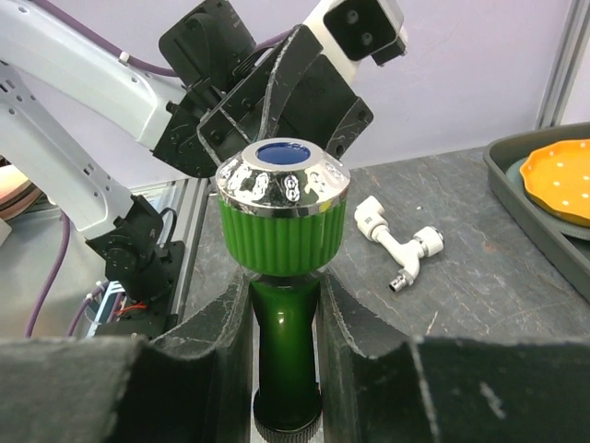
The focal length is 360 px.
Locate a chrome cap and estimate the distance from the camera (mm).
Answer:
[283, 208], 87 mm

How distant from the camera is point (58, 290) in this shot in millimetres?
582

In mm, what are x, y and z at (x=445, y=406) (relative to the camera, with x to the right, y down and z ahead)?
(14, 16, 32)

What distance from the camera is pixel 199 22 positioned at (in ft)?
0.914

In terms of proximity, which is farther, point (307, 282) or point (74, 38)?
point (74, 38)

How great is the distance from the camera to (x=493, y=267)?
18.69 inches

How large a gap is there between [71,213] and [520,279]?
1.807 ft

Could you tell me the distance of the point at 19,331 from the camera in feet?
1.719

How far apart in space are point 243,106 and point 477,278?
38.5 centimetres

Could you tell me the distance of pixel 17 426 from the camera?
0.100 feet

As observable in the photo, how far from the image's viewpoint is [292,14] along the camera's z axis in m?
0.598

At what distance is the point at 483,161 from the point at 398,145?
17.4 cm

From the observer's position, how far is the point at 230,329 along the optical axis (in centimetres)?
8.3

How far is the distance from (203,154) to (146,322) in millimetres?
272

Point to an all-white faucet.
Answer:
(404, 255)

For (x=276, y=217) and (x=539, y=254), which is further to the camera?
(x=539, y=254)

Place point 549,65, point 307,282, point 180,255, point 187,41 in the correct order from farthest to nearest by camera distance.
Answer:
1. point 549,65
2. point 180,255
3. point 187,41
4. point 307,282

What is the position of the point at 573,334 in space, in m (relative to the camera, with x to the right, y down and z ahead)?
(0.307, 0.123, 0.390)

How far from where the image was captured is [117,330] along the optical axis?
48.7cm
